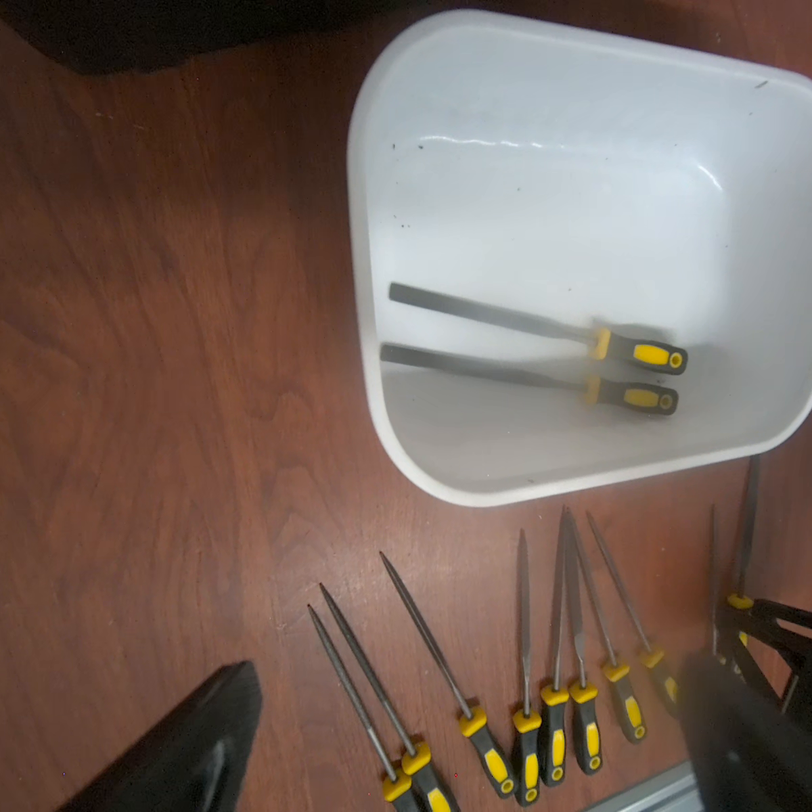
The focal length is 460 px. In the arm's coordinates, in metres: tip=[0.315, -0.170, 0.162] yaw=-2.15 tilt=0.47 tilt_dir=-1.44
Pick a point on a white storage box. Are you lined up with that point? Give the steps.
White storage box: at (357, 210)
Spot straight below the gripper: (366, 474)
Gap right in the picture ≈ -0.009 m
Gap up in the picture ≈ 0.103 m
Picture right, in the arm's axes = (cos(yaw), sin(yaw)) = (cos(-2.15), sin(-2.15)) = (-0.547, -0.837)
Picture up, in the arm's axes = (-sin(yaw), cos(yaw)) = (0.837, -0.547)
Move = gap right · picture right + gap up · picture up = -0.009 · (-0.547, -0.837) + 0.103 · (0.837, -0.547) = (0.091, -0.049) m
Target = tip + move = (0.315, -0.170) + (0.091, -0.049) = (0.406, -0.219) m
Distance to move = √(0.091² + (-0.049)²) = 0.103 m
Lined up (within 0.02 m)? 0.103 ≥ 0.02, so no
